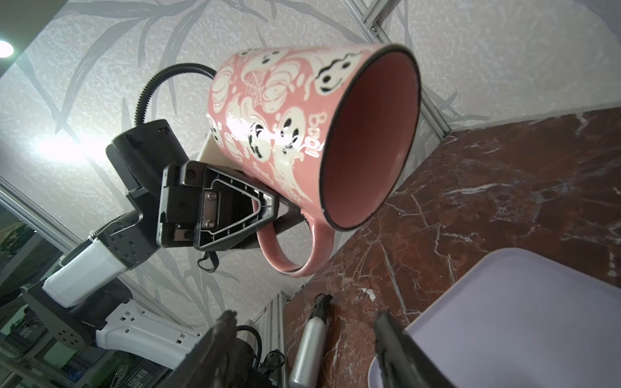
Which side edge of the image is the lilac tray at pixel x=522, y=325 close to, left or right?
[A] left
[B] right

[B] right

Suppose the image is cut down the middle and the two halves trade places. Would the part of the lilac tray at pixel x=522, y=325 then sit in the right-hand half?
[A] yes
[B] no

[B] no

